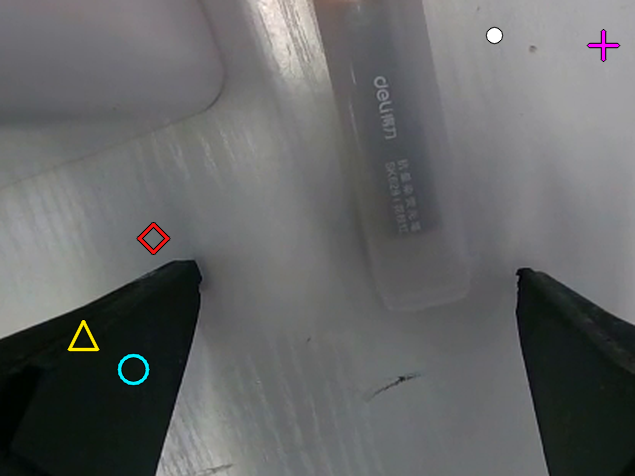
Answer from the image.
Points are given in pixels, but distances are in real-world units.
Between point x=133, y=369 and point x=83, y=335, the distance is 0.019 m.
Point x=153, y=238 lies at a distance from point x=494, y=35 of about 0.098 m.
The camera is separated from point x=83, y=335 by 0.101 m.
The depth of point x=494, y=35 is 0.140 m.
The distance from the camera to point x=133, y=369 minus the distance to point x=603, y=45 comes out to -0.021 m.
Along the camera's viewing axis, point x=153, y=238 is 0.155 m out.
